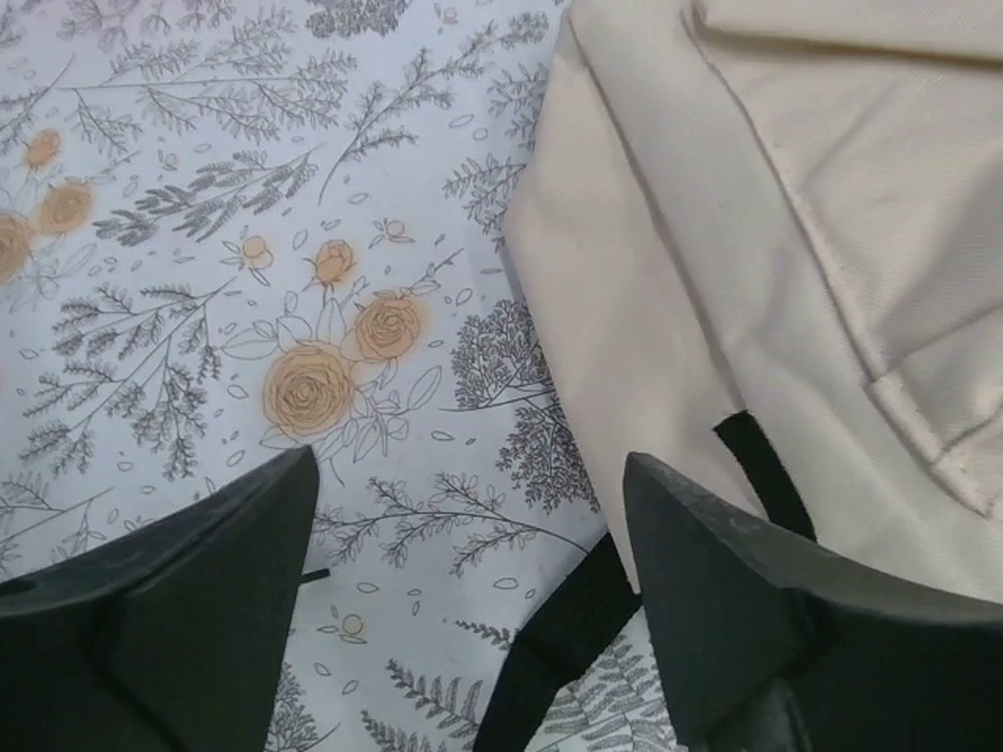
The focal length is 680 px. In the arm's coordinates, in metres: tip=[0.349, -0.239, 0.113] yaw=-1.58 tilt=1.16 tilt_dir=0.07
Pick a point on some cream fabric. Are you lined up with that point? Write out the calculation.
Cream fabric: pixel (823, 204)
Spot straight below the gripper: (514, 512)
Gap right in the picture ≈ 0.089 m
Gap up in the picture ≈ 0.067 m
Picture right, in the arm's axes = (cos(yaw), sin(yaw)) = (cos(-1.58), sin(-1.58)) = (-0.009, -1.000)
Picture up, in the arm's axes = (-sin(yaw), cos(yaw)) = (1.000, -0.009)
Move = gap right × picture right + gap up × picture up = 0.089 × (-0.009, -1.000) + 0.067 × (1.000, -0.009) = (0.066, -0.090) m
Goal = tip + move = (0.349, -0.239) + (0.066, -0.090) = (0.415, -0.329) m
Distance to move = √(0.066² + (-0.090)²) = 0.112 m
Lined up (within 0.02 m)? 0.112 ≥ 0.02, so no
